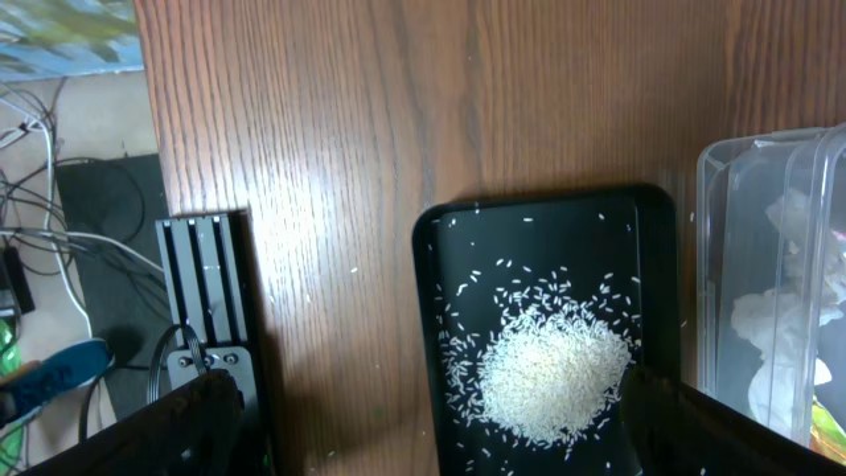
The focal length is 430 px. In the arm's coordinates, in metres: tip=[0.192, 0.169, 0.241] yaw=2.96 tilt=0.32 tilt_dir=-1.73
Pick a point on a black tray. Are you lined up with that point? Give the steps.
Black tray: pixel (436, 238)
Going straight down, the gripper lands at: (427, 238)
Gap right in the image: about 0.007 m
Gap up in the image: about -0.001 m
Image right, in the arm's axes = (cos(yaw), sin(yaw)) = (cos(2.96), sin(2.96)) = (-0.984, 0.181)
Image up, in the arm's axes = (-sin(yaw), cos(yaw)) = (-0.181, -0.984)
Move = gap right * image right + gap up * image up = 0.007 * (-0.984, 0.181) + (-0.001) * (-0.181, -0.984) = (-0.007, 0.002) m
Goal = tip + move = (0.192, 0.169) + (-0.007, 0.002) = (0.185, 0.171) m
Length of the move = sqrt((-0.007)^2 + 0.002^2) = 0.007 m
Lined up (within 0.02 m)? 0.007 < 0.02, so yes
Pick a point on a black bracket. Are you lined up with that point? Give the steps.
Black bracket: pixel (205, 304)
Going straight down, the gripper lands at: (427, 238)
Gap right in the image: about -0.176 m
Gap up in the image: about -0.056 m
Image right, in the arm's axes = (cos(yaw), sin(yaw)) = (cos(2.96), sin(2.96)) = (-0.984, 0.181)
Image up, in the arm's axes = (-sin(yaw), cos(yaw)) = (-0.181, -0.984)
Move = gap right * image right + gap up * image up = -0.176 * (-0.984, 0.181) + (-0.056) * (-0.181, -0.984) = (0.183, 0.023) m
Goal = tip + move = (0.192, 0.169) + (0.183, 0.023) = (0.375, 0.192) m
Length of the move = sqrt(0.183^2 + 0.023^2) = 0.184 m
Lined up (within 0.02 m)? 0.184 >= 0.02, so no
